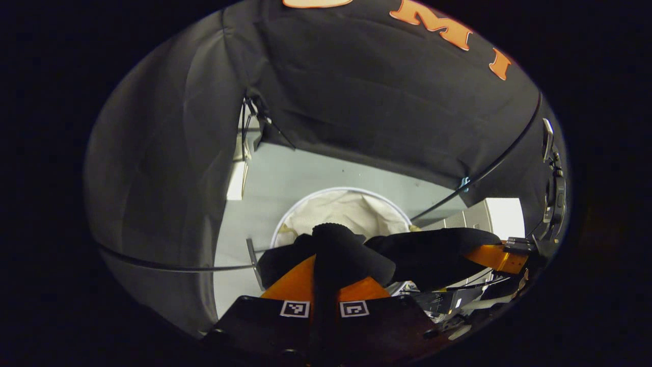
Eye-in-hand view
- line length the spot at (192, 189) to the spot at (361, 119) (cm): 98
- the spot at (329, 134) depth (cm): 99
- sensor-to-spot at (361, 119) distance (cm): 82
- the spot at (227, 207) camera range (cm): 86
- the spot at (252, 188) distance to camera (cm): 95
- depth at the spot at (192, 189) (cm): 59
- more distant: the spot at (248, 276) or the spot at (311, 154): spot at (311, 154)
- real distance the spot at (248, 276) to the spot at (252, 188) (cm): 60
